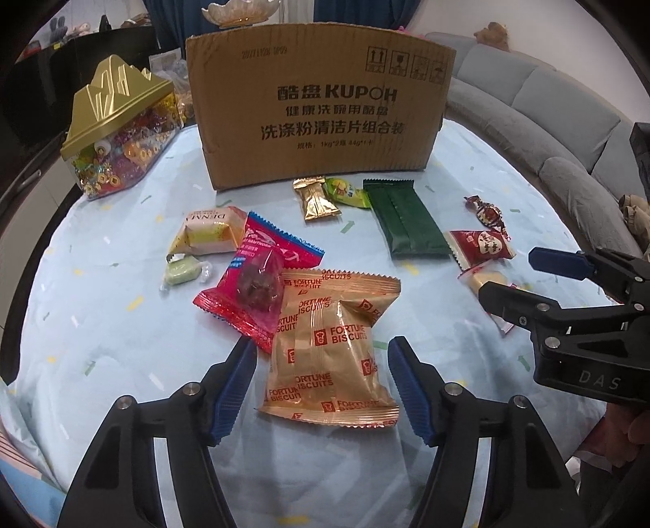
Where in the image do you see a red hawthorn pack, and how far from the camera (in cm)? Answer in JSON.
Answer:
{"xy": [256, 280], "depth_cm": 13.3}

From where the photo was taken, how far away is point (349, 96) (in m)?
0.167

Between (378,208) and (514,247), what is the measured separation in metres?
0.145

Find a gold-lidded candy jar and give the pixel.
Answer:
(118, 130)

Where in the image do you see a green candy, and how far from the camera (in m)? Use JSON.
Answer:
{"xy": [333, 195], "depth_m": 0.198}

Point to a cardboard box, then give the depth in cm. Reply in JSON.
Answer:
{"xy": [317, 110], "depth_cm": 17.3}

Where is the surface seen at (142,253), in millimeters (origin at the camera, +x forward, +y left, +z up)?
(173, 153, 19)

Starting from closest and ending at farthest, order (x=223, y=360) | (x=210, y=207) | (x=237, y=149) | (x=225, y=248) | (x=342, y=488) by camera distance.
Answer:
(x=342, y=488), (x=223, y=360), (x=225, y=248), (x=237, y=149), (x=210, y=207)

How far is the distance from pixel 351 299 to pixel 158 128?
1.237ft

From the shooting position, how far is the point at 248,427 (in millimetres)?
108

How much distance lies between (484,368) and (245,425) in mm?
146

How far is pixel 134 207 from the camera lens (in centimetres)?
21.0

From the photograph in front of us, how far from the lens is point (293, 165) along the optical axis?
0.215 metres

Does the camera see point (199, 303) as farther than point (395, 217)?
No

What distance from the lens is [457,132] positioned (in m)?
0.349

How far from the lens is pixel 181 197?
0.216 meters

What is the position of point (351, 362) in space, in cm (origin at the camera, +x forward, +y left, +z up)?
(9.8, -1.2, -3.5)

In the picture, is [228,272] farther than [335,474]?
Yes

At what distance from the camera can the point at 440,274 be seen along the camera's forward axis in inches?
6.65

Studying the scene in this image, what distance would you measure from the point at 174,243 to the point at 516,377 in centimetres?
25.3

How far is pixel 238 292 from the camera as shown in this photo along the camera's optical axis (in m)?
0.131
